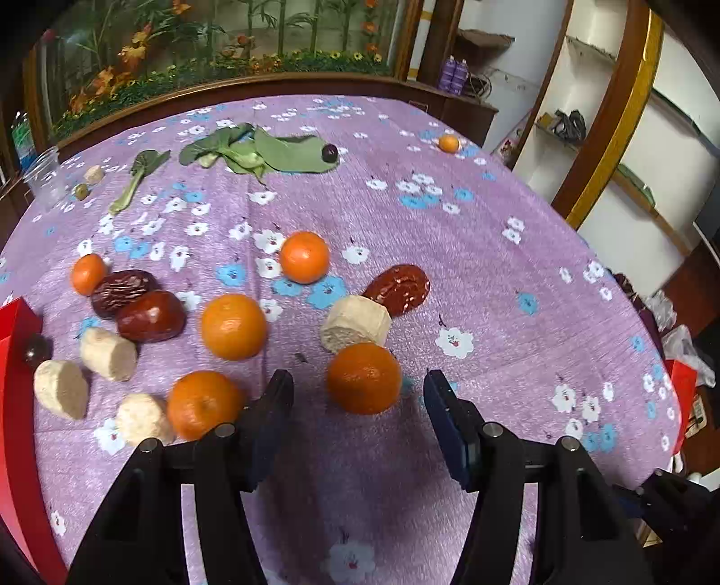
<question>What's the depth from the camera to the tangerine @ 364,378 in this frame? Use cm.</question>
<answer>Estimated at 11.1 cm.</answer>
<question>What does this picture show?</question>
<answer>A black two-fingered gripper reaches over a flower-patterned table scattered with orange citrus fruits, dark red wrinkled fruits, pale chunks and leafy greens.</answer>
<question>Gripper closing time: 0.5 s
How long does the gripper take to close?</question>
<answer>The gripper takes 0.5 s to close.</answer>
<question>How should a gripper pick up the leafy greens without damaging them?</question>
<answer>Gently, by the stem.</answer>
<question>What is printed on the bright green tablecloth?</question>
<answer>The tablecloth is purple, not green, and it has white and blue flowers on it.</answer>
